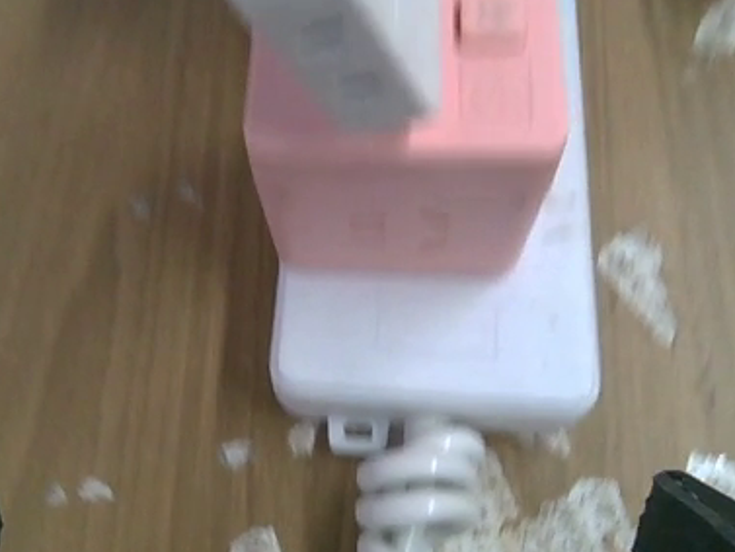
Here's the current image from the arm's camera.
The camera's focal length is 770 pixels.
**Which is closer to the camera if you compare the surface at (281, 139) and the surface at (205, 510)?**
The surface at (281, 139)

**what depth is the surface at (242, 426) at
Answer in m.**
Around 0.208m

**How far are the surface at (400, 188) and the surface at (133, 471) from each other? Answer in m.**
Around 0.113m

**Which is farther away in this picture, the surface at (400, 188) or the surface at (133, 471)?**
The surface at (133, 471)

